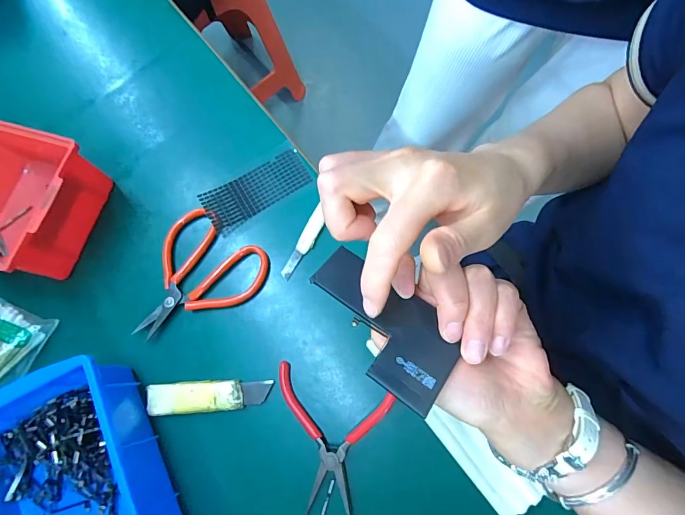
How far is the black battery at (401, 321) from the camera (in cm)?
22.3
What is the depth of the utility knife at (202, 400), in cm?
32.7
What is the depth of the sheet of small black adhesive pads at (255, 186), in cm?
37.7
